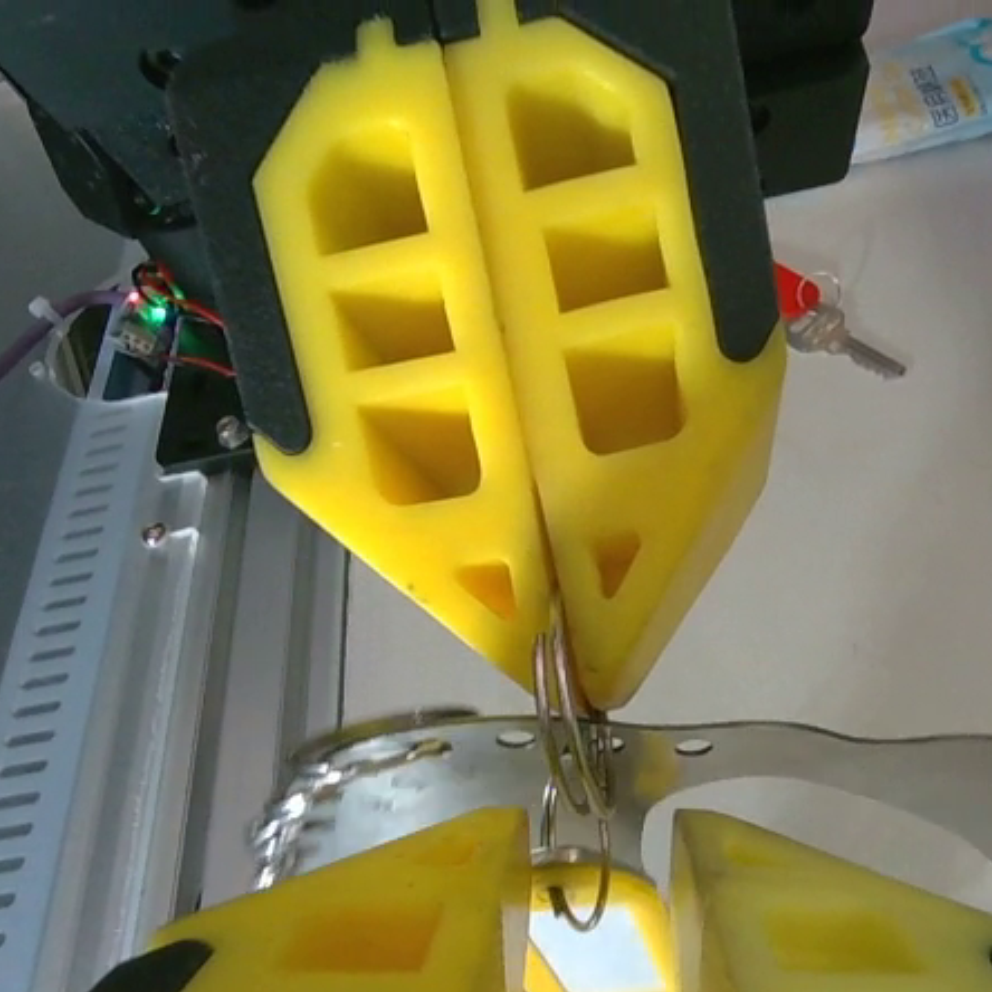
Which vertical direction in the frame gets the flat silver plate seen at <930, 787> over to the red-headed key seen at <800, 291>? up
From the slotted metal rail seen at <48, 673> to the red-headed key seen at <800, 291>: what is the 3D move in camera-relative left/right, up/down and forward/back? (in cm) 28.3 to the right, 15.0 up and 4.3 forward
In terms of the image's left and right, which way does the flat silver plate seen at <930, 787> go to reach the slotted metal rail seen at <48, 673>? left
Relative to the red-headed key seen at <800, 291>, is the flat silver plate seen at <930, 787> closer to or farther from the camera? closer
